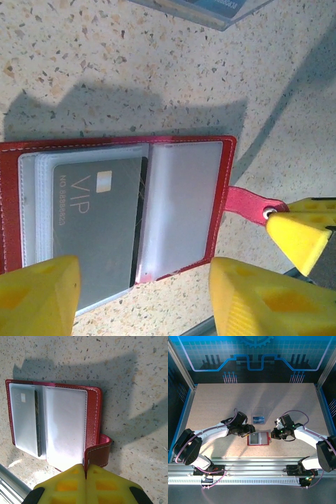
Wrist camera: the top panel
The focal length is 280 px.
**If the hand keeps moving straight where it points, how far until the fingertips are level with the card holder at [186, 202]? Use m. Leave out the unit.**
0.090

**If the hand keeps moving straight where it points, how far until the fingertips are level with the dark card at [99, 227]? Use m. Leave out the unit.**
0.048

**Quick one: lateral offset from the jaws to the card holder at [186, 202]? Use m.**
right 0.028

**Compared with the jaws, is the dark card at [99, 227] on the left or the right?**
left

